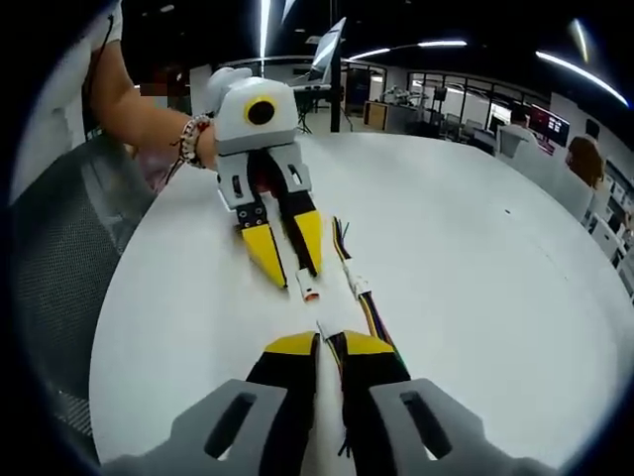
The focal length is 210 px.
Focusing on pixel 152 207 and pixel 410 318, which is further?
pixel 152 207

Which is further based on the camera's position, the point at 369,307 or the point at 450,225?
the point at 450,225

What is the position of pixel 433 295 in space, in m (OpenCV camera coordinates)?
(0.089, 0.045, 0.151)

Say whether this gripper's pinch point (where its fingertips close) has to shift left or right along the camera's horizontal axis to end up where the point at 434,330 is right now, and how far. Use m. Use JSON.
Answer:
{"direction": "right", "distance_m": 0.068}

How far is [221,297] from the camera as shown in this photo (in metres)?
0.15

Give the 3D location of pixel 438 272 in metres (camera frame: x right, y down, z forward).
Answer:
(0.103, 0.029, 0.169)

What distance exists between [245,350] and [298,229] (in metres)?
0.10

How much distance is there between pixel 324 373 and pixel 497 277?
0.634 feet

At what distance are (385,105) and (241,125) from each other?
5.23 m

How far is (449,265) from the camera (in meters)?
0.17

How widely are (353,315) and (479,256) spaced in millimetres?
162

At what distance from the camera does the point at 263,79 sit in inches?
5.27

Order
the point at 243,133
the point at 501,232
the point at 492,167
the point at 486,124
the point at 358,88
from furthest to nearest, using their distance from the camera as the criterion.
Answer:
the point at 358,88 → the point at 486,124 → the point at 492,167 → the point at 501,232 → the point at 243,133

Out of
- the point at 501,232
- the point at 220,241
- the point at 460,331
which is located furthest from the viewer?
the point at 501,232

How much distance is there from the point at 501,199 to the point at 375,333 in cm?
40.6

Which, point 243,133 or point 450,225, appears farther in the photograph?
point 450,225

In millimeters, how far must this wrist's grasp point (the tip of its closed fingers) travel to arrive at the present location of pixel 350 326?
8

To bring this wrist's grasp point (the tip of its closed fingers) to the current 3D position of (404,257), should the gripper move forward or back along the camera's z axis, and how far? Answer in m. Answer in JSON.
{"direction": "forward", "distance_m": 0.056}

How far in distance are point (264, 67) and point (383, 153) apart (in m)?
6.90

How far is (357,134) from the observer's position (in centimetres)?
60.1

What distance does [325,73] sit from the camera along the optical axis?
0.45 meters

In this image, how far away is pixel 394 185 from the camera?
0.30 metres

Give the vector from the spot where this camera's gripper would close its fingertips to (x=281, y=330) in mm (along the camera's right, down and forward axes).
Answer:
(-40, 5, 1)

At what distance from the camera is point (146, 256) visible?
17.2cm

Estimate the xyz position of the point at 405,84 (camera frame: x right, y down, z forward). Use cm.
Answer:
(251.4, -484.6, 481.5)

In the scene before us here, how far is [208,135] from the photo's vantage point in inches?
7.49

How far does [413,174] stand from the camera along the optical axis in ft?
1.14
